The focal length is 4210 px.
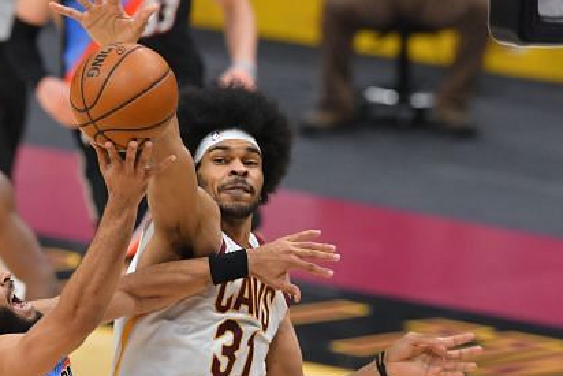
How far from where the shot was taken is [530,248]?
2175 cm

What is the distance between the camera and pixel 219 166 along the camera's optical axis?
10.0m

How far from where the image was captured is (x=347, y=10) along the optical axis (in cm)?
2591

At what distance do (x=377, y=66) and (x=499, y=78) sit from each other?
2.85 feet

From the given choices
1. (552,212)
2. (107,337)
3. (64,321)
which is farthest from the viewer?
(552,212)

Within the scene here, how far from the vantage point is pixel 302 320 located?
19.0 meters

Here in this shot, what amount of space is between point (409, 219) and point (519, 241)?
868 mm

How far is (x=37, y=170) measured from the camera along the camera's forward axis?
23890mm

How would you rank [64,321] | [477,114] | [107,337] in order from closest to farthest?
[64,321] → [107,337] → [477,114]

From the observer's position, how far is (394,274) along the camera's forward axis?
20654 millimetres

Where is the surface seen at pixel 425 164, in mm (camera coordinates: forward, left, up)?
(25038, -858, 138)

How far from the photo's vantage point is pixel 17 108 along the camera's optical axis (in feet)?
58.9

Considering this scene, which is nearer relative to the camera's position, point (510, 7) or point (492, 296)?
point (510, 7)

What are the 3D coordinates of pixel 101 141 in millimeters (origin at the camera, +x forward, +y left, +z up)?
(8735, 373, 96)

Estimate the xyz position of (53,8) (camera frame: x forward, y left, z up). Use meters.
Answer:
(9.64, 0.52, 0.41)

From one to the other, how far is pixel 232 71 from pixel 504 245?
7178mm

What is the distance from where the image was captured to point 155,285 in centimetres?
950

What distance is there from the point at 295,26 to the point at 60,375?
21.4 meters

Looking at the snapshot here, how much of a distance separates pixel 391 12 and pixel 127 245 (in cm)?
1719

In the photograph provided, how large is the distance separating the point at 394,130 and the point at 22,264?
1460cm

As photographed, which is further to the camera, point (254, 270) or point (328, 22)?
point (328, 22)

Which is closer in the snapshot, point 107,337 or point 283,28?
point 107,337

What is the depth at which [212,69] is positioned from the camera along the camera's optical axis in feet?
93.6
